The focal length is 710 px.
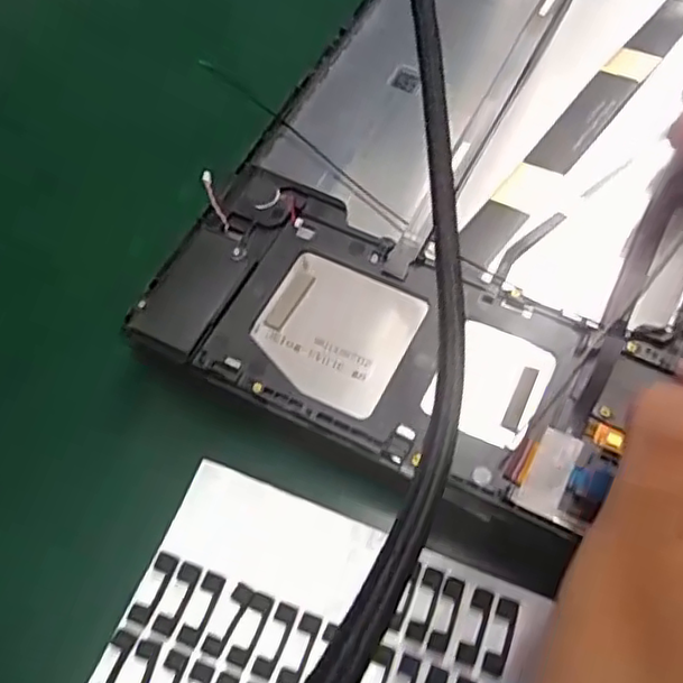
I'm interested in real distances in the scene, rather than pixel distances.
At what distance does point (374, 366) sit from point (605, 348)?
0.063 m

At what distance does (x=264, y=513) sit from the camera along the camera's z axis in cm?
19.3

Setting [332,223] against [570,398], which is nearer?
[570,398]

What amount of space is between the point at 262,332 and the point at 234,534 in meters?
0.056

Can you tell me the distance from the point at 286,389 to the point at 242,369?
1.4 cm

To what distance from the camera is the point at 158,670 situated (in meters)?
0.173

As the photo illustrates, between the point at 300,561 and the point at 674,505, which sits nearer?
the point at 674,505

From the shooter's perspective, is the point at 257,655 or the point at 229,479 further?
the point at 229,479

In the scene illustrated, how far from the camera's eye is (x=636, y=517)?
0.118 m

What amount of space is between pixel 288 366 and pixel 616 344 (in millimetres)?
89

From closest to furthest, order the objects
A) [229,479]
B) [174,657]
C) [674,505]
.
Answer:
[674,505]
[174,657]
[229,479]

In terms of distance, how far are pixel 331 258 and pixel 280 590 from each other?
0.311ft

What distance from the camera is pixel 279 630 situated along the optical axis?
0.178 meters

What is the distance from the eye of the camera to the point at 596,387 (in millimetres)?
184

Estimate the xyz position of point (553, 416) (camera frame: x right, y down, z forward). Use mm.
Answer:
(56, 20, 181)

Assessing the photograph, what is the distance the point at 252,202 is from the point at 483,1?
0.121 metres

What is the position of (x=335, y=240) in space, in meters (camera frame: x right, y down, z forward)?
(-0.001, -0.029, 0.212)

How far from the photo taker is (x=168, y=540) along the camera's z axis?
0.190 metres

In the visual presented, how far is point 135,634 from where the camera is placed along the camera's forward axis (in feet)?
0.583

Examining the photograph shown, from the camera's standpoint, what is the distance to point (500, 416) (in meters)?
0.183

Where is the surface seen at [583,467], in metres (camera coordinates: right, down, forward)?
(0.061, 0.032, 0.173)

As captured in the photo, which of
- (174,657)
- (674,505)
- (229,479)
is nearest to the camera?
(674,505)

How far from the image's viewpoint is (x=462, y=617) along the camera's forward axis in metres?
0.178
